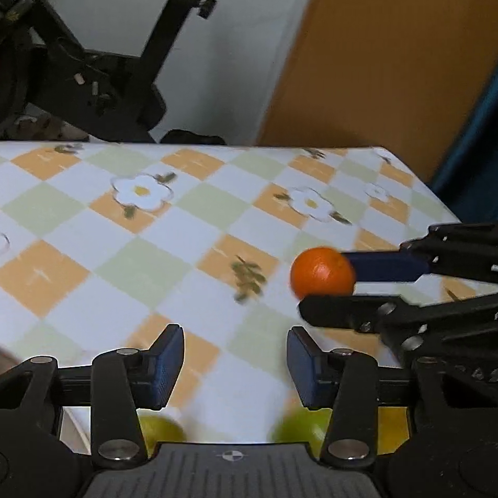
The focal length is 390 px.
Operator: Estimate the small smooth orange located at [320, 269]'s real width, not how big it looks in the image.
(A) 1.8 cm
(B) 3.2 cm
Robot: B
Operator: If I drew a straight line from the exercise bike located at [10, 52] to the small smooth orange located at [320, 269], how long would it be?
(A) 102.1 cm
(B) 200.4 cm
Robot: A
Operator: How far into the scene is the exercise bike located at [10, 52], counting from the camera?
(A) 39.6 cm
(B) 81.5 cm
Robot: B
